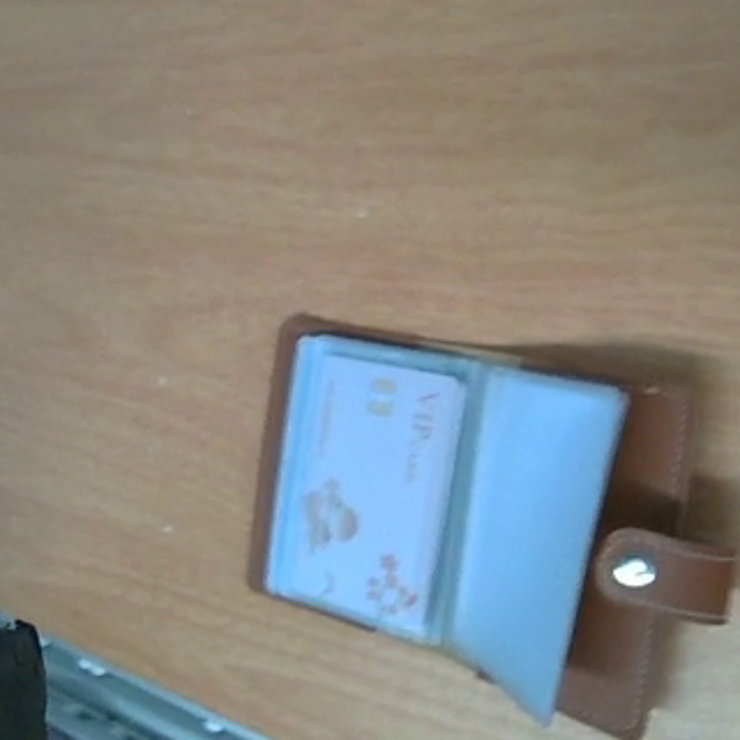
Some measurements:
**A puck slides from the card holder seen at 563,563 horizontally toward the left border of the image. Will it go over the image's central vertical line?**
yes

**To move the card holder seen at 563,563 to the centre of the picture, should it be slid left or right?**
left

